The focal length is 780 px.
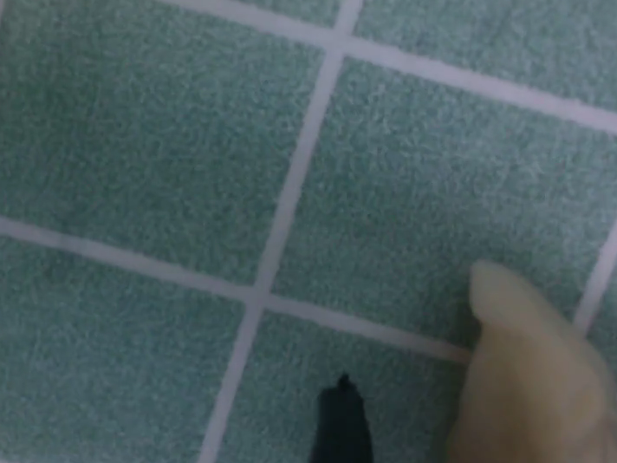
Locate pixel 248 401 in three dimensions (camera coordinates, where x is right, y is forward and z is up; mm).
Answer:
(-10, 130, -29)

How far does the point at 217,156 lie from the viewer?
0.12m

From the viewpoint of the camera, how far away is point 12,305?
4.92 inches

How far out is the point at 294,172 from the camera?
0.405 feet

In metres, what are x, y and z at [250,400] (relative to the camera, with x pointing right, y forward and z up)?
(-0.010, 0.130, -0.028)

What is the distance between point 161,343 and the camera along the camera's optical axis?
0.13 m

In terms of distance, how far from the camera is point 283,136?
12.2 cm

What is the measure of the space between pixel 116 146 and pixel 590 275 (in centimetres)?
7.7

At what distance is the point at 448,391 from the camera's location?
0.13 meters

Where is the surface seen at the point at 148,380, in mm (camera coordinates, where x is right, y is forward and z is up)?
(-27, 129, -25)

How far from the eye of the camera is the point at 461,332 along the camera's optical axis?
0.425 feet

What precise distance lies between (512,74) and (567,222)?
0.03m

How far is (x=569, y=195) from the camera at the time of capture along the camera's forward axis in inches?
4.97

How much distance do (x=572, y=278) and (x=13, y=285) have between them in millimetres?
90

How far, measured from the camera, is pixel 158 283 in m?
0.13

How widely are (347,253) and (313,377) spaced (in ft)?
0.07

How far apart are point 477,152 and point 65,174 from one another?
2.52 inches

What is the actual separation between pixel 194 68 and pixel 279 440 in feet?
0.20
